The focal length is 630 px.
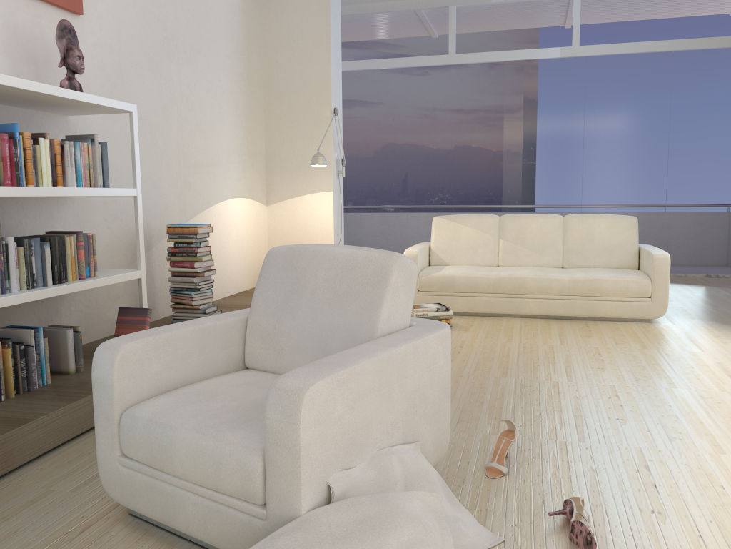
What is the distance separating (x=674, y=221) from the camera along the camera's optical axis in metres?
7.87

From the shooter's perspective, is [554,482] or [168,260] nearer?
[554,482]

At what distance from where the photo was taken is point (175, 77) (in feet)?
15.6

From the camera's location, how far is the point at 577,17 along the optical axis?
7842 millimetres

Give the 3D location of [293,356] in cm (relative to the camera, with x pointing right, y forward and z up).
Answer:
(-26, 230, -30)

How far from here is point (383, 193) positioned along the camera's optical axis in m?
13.6

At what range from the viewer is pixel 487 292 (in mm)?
5411

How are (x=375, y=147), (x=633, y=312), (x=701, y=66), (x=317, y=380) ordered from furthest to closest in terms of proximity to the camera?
(x=375, y=147) > (x=701, y=66) > (x=633, y=312) > (x=317, y=380)

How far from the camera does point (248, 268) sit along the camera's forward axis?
19.9ft

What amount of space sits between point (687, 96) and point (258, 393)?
7.46 metres

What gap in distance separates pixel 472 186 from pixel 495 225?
8.76 meters

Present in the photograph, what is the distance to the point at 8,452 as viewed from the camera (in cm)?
240

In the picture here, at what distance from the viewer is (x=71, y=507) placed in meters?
2.15

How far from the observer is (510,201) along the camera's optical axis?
27.4ft

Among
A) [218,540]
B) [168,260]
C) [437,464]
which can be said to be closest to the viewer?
[218,540]

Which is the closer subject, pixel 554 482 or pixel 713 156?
pixel 554 482

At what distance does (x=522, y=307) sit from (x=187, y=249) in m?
2.78

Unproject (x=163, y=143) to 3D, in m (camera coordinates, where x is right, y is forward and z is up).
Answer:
(-1.47, 4.62, 0.96)

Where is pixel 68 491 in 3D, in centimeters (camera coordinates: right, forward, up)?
(-107, 227, -78)

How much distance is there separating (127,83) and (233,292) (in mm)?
2143

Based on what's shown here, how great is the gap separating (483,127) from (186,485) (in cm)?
1360

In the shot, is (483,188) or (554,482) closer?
(554,482)

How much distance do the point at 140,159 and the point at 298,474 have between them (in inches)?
131
